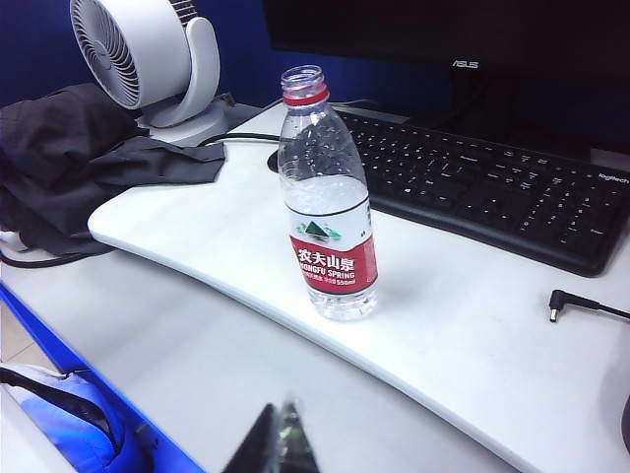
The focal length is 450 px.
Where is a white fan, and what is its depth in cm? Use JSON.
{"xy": [150, 51], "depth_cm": 70.2}
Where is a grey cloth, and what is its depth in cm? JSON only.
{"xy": [75, 150], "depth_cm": 63.8}
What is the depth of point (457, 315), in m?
0.41
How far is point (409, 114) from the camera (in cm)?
75.7
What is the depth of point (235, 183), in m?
0.65
